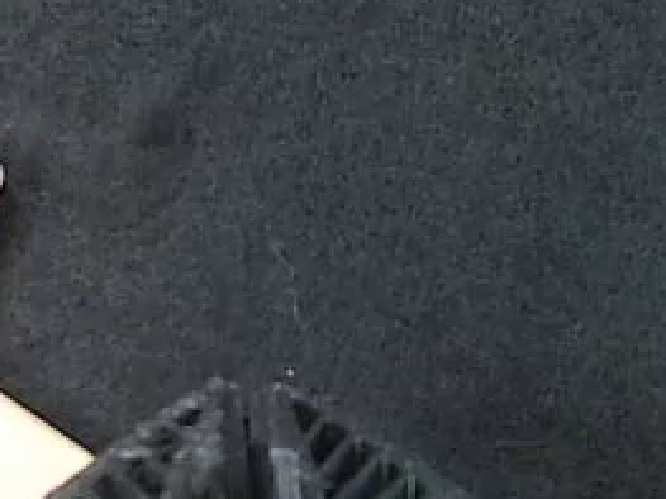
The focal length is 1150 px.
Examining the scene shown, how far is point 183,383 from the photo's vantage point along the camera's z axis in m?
0.168

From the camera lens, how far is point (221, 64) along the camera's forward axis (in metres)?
0.179

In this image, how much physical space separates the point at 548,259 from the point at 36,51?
0.085 m

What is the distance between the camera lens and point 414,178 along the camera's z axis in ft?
0.587

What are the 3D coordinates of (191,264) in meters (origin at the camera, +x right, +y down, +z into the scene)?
(-0.021, 0.002, 0.172)

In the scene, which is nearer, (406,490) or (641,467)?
(406,490)

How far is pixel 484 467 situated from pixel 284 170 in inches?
2.13

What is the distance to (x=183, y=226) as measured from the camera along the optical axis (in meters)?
0.173

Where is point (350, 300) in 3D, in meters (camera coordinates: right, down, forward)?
(0.003, 0.008, 0.174)

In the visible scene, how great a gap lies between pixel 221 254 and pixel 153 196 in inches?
0.53

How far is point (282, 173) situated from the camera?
6.95 inches

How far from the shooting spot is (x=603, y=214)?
182mm

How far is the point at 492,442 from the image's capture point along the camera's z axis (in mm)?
173

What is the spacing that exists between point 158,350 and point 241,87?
43mm

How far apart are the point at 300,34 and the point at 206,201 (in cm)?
3.1

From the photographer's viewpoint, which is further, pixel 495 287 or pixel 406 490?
pixel 495 287

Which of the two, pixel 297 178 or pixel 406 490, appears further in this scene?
pixel 297 178

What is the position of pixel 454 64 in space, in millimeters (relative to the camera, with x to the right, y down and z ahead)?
(19, -29, 184)

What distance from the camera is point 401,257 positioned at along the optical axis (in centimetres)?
17.6

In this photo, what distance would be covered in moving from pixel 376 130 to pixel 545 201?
1.14 inches

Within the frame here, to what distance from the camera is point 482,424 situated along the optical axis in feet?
0.567
